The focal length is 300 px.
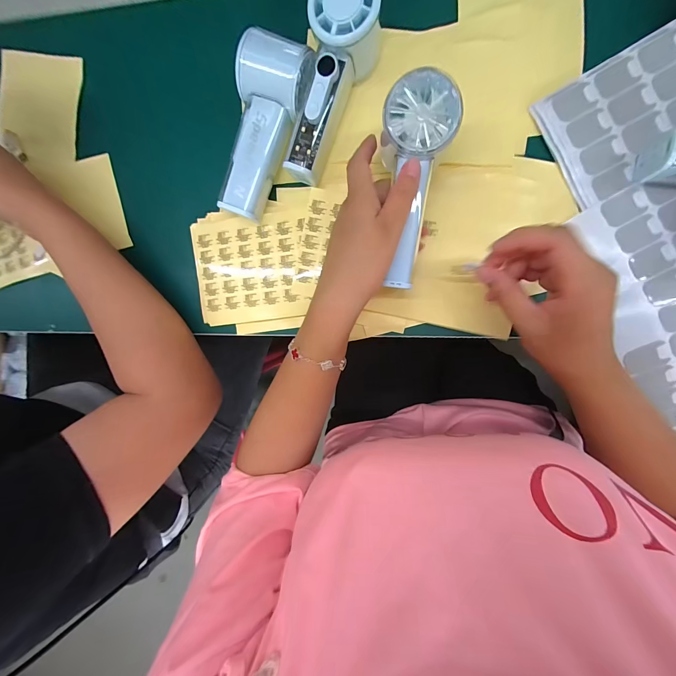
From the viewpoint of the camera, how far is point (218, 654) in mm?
165

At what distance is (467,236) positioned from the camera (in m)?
0.283

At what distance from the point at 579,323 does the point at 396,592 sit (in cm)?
20.4

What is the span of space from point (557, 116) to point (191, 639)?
0.464 m

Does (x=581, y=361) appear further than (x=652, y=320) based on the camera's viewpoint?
No

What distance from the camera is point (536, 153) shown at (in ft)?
0.915

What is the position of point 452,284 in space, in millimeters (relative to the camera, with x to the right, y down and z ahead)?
(109, -51, 288)

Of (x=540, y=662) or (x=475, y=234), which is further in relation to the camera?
(x=475, y=234)

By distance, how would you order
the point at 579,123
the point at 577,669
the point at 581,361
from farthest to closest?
the point at 579,123, the point at 581,361, the point at 577,669

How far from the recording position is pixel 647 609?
0.140 meters

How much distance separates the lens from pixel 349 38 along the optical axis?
245 mm

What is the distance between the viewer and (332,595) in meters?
0.172

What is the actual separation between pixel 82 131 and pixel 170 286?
20.3 cm

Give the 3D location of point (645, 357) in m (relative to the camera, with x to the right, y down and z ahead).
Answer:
(0.279, 0.017, 0.276)

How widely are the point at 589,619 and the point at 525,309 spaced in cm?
17.6

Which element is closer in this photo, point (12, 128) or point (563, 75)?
point (563, 75)

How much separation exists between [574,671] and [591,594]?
33mm

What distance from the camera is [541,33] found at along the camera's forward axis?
26.6cm

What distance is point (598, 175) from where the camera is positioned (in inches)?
10.54

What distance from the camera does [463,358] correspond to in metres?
0.491

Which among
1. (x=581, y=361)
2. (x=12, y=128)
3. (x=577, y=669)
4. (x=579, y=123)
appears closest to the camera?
(x=577, y=669)

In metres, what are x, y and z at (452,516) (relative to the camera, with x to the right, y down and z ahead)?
(0.074, 0.114, 0.195)

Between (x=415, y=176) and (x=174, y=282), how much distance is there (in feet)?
0.878
